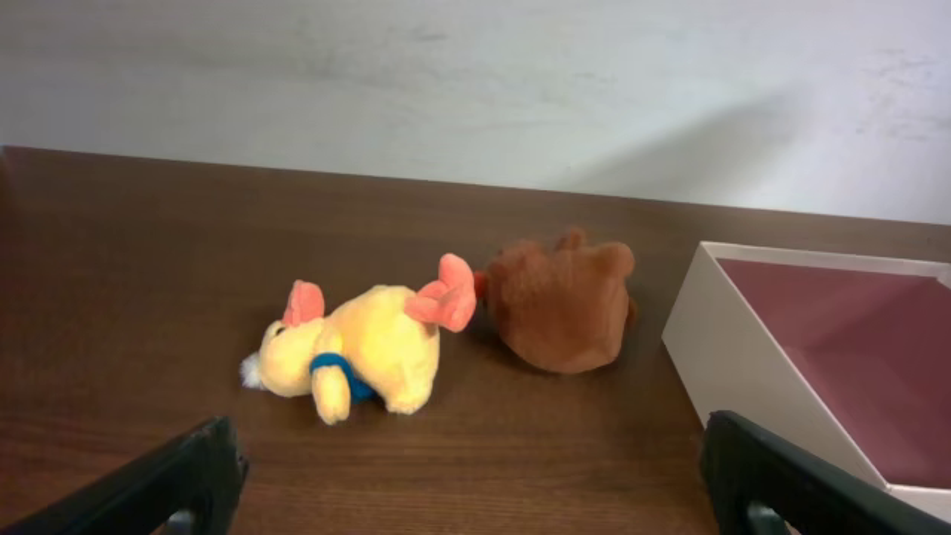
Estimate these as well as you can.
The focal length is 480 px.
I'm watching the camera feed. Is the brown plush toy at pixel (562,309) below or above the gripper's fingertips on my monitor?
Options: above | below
above
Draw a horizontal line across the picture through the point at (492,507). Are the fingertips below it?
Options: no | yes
no
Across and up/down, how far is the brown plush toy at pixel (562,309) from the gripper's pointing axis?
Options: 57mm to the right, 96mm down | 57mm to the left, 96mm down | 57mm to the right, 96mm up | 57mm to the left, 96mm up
57mm to the right, 96mm down
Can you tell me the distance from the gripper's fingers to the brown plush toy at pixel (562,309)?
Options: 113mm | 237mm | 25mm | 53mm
237mm
